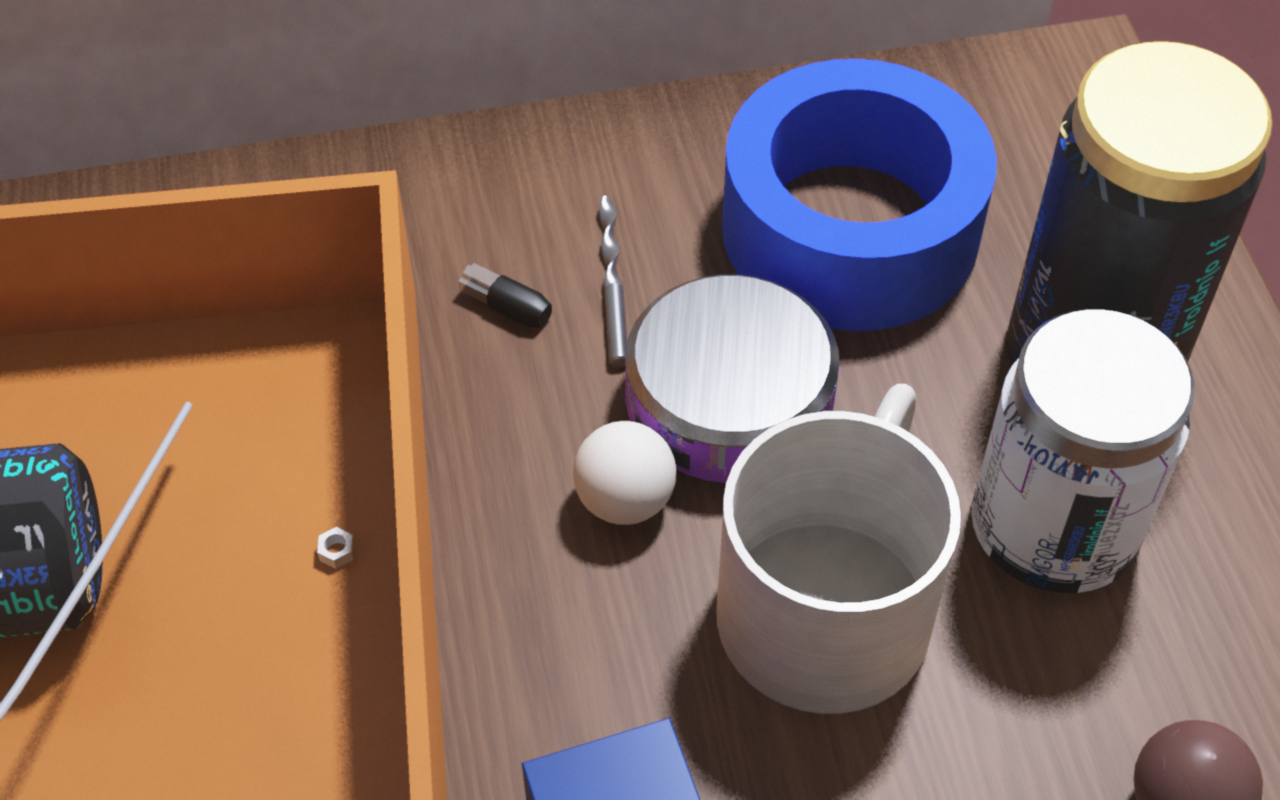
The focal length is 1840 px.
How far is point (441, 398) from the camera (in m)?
0.757
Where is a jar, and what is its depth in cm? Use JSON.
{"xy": [1082, 449], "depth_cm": 62.7}
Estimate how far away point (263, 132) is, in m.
0.969
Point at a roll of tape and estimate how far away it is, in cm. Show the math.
Location: (867, 134)
Edges: (847, 329), (869, 60)
Size in pixels = sqrt((869 - 847)**2 + (329 - 60)**2) = 270 px
Physical size ~ 12.2 cm
Depth = focal length * physical size / size in pixels = 1840 * 12.2 / 270 = 83.1 cm
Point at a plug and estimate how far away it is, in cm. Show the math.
Location: (506, 296)
Edges: (463, 274), (549, 317)
Size in pixels = sqrt((549 - 463)**2 + (317 - 274)**2) = 96 px
Physical size ~ 4.3 cm
Depth = focal length * physical size / size in pixels = 1840 * 4.3 / 96 = 82.4 cm
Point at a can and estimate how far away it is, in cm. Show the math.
Location: (726, 368)
Edges: (642, 424), (814, 307)
Size in pixels = sqrt((814 - 642)**2 + (424 - 307)**2) = 208 px
Physical size ~ 8.5 cm
Depth = focal length * physical size / size in pixels = 1840 * 8.5 / 208 = 75.2 cm
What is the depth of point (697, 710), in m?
0.675
